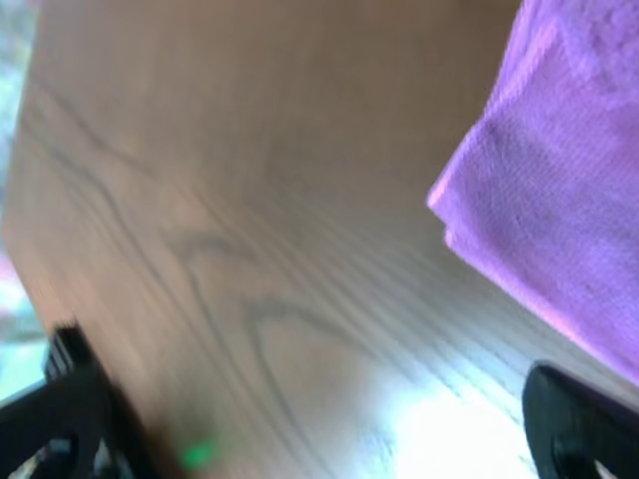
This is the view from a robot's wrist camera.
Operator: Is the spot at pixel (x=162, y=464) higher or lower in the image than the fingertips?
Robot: lower
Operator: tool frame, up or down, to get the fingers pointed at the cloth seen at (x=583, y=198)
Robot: up
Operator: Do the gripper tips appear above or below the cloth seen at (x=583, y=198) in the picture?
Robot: below
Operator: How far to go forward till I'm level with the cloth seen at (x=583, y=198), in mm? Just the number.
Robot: 48
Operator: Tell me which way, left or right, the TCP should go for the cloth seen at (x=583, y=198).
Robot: right
